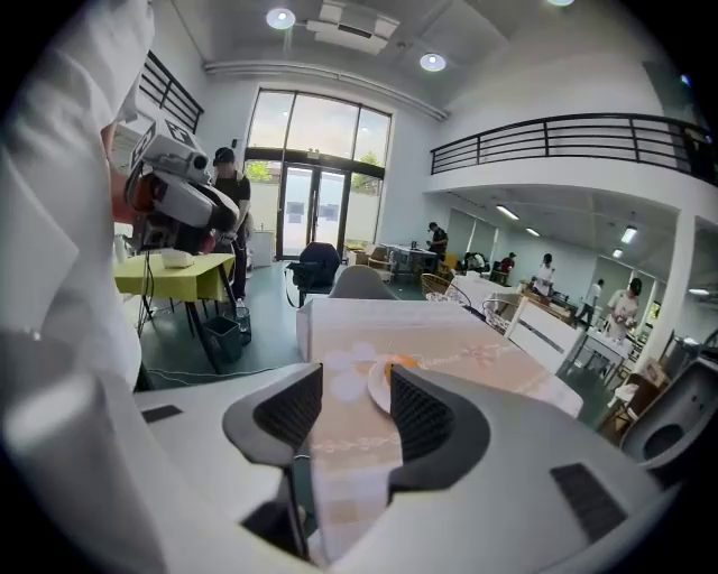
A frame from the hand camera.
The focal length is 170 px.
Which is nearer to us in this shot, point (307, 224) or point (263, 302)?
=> point (263, 302)
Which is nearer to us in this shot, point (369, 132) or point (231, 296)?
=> point (231, 296)
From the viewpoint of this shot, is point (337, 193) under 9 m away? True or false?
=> true
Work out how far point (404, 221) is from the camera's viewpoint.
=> 4.47 m
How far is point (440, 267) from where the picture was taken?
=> 4.99 m
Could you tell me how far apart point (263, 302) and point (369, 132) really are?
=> 4.85 m
